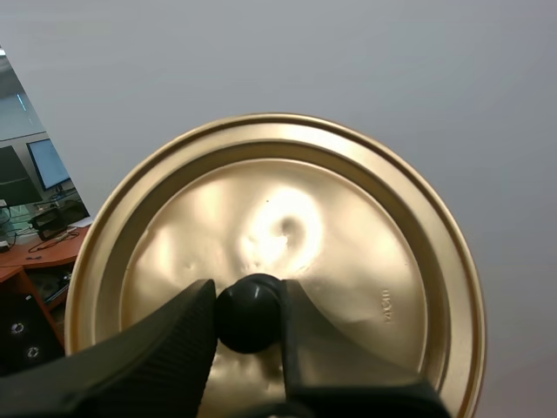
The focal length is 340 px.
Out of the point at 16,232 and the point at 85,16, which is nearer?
the point at 85,16

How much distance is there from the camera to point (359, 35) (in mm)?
312

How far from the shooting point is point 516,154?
0.327 m

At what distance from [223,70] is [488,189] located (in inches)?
11.86

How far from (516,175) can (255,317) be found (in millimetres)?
332

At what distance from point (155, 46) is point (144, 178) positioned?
273mm

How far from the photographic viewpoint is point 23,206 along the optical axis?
2325mm

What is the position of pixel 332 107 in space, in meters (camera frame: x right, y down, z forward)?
(0.048, -0.102, 0.342)

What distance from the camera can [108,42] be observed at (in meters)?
0.365

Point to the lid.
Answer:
(348, 262)

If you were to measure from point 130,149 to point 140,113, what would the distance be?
1.95 inches

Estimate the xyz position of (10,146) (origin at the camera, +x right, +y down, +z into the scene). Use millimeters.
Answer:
(-1836, -413, 2246)

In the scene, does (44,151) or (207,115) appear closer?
(207,115)

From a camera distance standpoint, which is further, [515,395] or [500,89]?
[515,395]

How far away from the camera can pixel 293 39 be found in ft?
1.065

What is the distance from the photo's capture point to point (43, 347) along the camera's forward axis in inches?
75.80

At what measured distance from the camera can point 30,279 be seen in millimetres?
1992

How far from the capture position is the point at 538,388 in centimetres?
43.7
